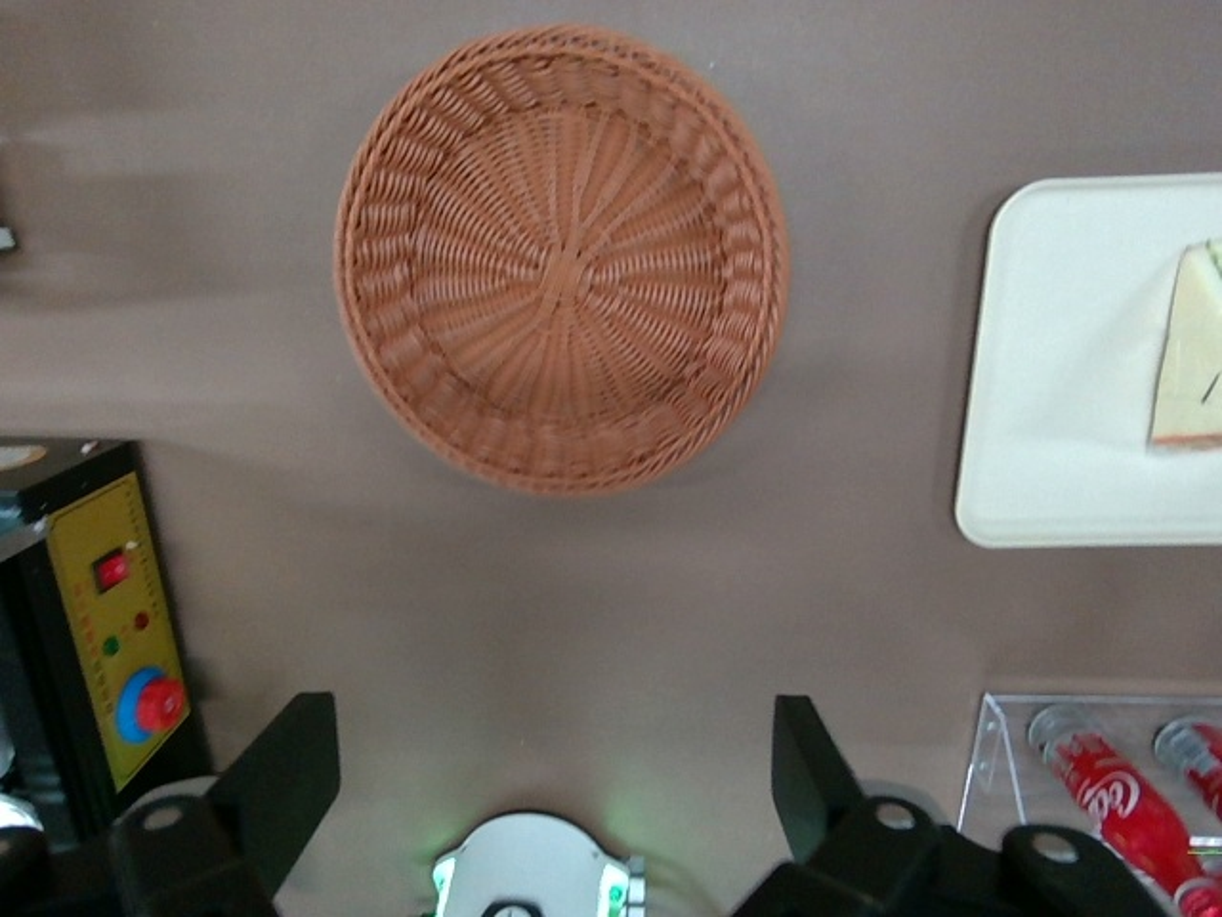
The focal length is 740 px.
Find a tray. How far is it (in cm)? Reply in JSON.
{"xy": [1070, 383], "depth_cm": 53.5}
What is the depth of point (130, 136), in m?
0.509
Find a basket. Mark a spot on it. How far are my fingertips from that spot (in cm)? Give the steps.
Where the fingertips would meet: pixel (561, 705), depth ≈ 16.3 cm
Basket: pixel (558, 287), depth ≈ 51.5 cm
Forward = object depth - fingertip depth = 51.5 - 16.3 = 35.2 cm
Right of the fingertips ≈ -2.8 cm
Down from the fingertips ≈ -17.8 cm
Straight-line distance = √(forward² + right² + down²) = √(35.2² + (-2.8)² + (-17.8)²) = 39.5 cm
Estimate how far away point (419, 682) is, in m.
0.649
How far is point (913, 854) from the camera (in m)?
0.096
